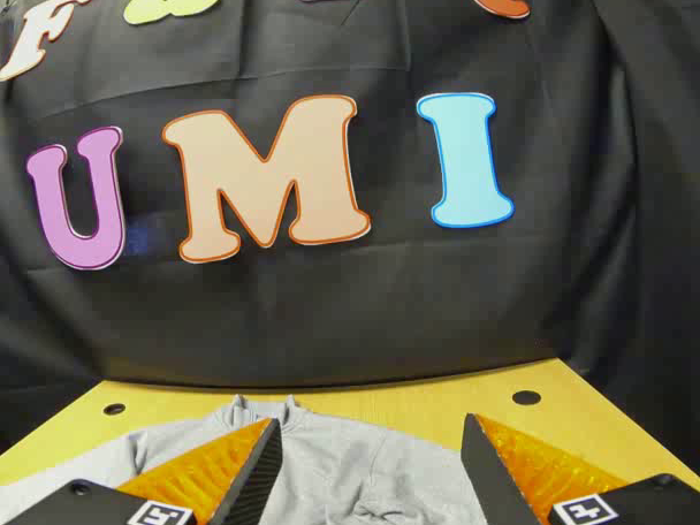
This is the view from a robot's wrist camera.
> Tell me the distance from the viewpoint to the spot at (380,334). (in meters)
~0.702 m
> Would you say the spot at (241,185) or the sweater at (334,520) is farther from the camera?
The spot at (241,185)
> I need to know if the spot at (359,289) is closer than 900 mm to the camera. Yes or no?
Yes
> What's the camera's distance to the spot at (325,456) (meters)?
~0.462 m
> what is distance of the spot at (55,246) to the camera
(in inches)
~24.2 in
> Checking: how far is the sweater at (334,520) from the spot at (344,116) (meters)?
~0.742 m
